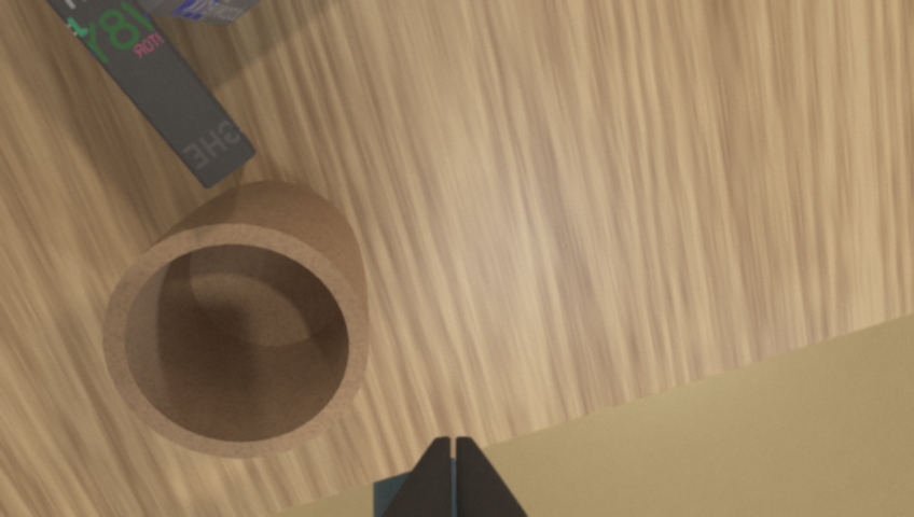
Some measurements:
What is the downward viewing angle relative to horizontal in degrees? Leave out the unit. 71
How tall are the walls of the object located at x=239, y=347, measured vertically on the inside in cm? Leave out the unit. 5.0
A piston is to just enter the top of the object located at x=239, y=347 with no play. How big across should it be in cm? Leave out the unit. 4.8
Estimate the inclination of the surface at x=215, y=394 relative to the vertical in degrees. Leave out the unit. 1
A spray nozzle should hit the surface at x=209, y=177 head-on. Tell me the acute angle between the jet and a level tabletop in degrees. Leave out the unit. 78
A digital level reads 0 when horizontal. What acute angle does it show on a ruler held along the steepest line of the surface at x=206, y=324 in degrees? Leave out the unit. 85
